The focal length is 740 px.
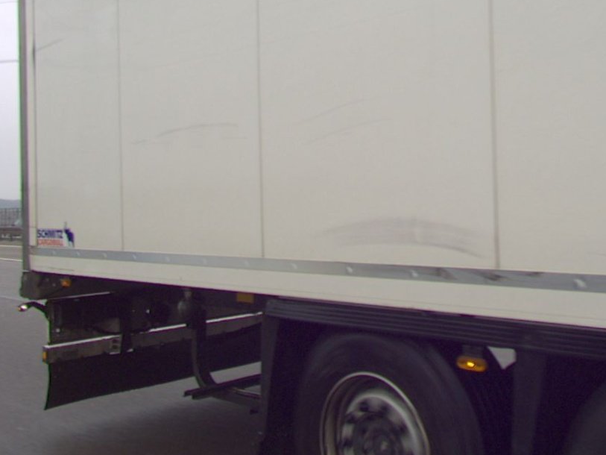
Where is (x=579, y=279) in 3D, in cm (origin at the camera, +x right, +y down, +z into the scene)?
(77, 14, 201)

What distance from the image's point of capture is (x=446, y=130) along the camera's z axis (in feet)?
7.93

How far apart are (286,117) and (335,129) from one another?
0.27m

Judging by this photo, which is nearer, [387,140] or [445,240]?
[445,240]

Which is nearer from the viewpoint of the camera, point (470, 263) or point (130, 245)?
point (470, 263)

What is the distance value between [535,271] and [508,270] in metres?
0.10

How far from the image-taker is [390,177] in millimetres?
2603

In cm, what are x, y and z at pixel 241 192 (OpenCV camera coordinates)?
(-26, -15, 331)

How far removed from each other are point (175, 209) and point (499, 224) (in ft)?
6.14

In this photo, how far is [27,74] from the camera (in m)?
4.90

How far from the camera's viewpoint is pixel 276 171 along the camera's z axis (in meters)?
3.11

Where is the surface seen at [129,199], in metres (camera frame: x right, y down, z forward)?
(-0.90, -0.15, 4.05)

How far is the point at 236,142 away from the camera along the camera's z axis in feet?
10.9

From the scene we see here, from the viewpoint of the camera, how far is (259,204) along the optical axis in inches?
127

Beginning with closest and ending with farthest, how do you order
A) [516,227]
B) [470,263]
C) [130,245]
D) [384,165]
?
[516,227]
[470,263]
[384,165]
[130,245]

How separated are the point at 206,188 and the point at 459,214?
1.46m

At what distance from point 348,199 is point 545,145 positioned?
872 mm

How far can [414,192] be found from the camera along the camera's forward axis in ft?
8.43

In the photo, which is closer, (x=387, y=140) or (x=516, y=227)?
(x=516, y=227)

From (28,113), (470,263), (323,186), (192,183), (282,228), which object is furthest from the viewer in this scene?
(28,113)

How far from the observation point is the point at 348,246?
2763 millimetres

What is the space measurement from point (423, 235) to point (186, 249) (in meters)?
1.45

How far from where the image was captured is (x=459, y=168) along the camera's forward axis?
2411 mm
